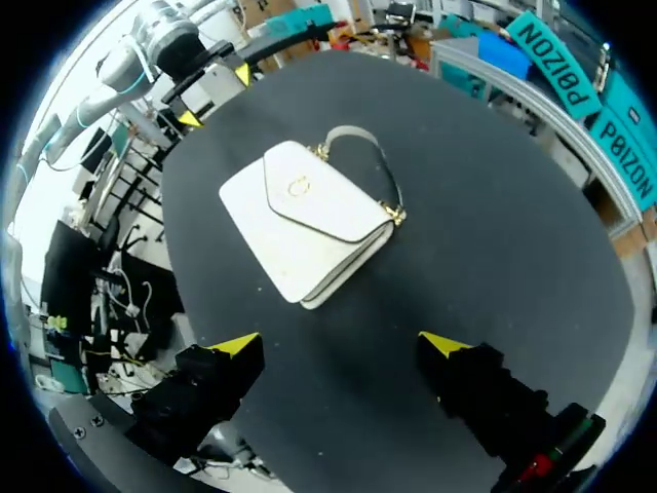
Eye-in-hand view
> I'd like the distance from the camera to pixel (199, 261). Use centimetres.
30.3 cm
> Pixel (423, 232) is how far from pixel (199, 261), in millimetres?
335 mm
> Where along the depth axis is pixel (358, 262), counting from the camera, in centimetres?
23.6 cm
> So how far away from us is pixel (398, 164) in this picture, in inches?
11.1 in
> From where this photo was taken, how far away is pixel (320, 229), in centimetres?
21.0 cm
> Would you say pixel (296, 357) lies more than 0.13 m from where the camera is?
yes
